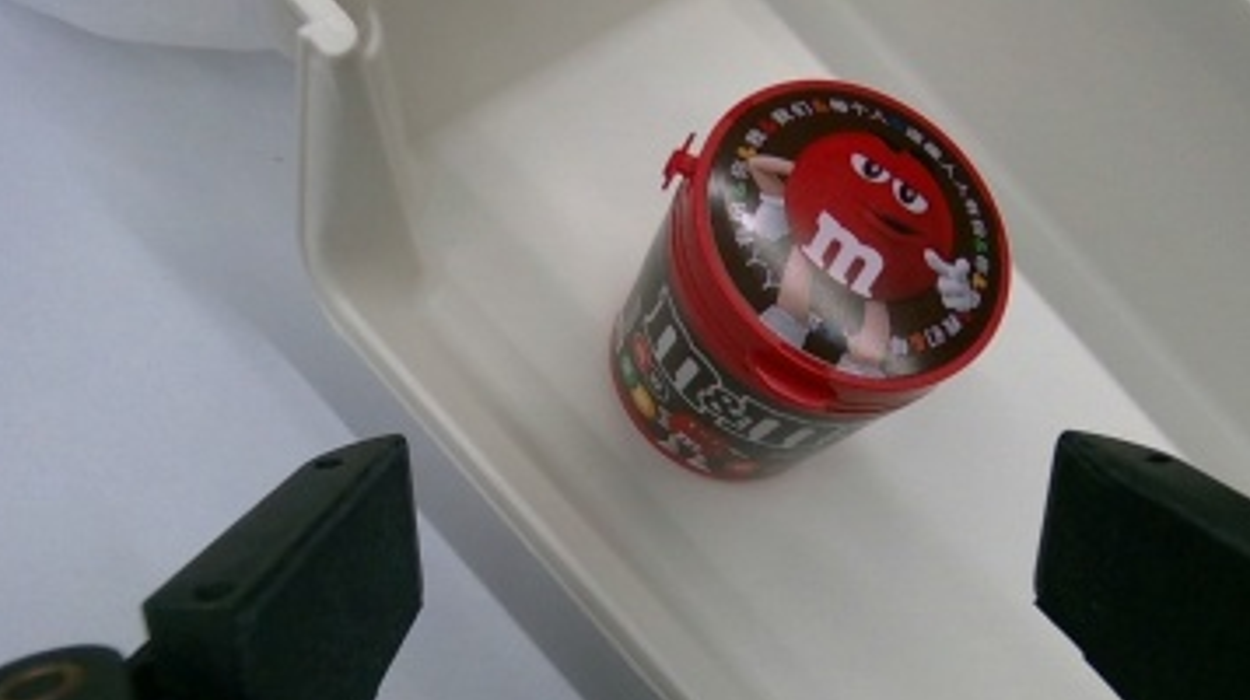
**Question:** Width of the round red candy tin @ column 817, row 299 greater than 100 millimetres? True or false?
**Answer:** False.

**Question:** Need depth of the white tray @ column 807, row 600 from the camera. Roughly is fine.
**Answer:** That's 20 centimetres.

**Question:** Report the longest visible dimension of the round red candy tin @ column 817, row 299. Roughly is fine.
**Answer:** 9 centimetres, roughly.

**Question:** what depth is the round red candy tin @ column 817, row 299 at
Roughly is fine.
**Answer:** The camera is 13 centimetres from the round red candy tin @ column 817, row 299.

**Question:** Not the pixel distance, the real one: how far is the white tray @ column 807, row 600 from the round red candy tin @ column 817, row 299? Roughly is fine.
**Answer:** I get 10 centimetres.

